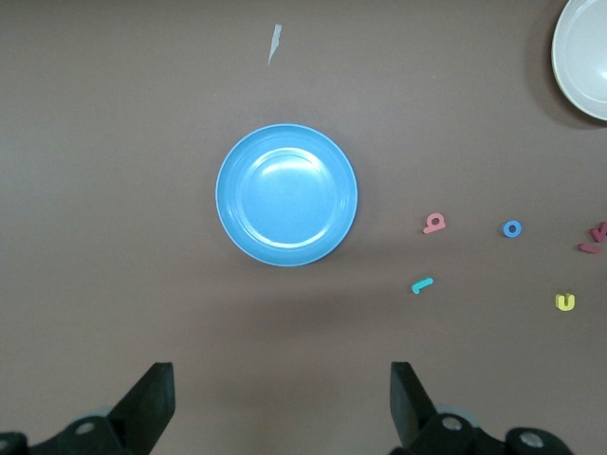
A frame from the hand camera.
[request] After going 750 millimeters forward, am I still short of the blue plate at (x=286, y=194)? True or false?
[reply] False.
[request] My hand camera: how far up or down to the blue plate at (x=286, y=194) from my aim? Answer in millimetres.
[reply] That's 83 millimeters up, gripper frame.
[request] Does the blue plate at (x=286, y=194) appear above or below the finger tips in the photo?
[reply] The blue plate at (x=286, y=194) appears above the finger tips in the photo.
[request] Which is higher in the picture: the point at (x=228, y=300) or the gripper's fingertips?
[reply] In the picture, the point at (x=228, y=300) appears higher than the gripper's fingertips.
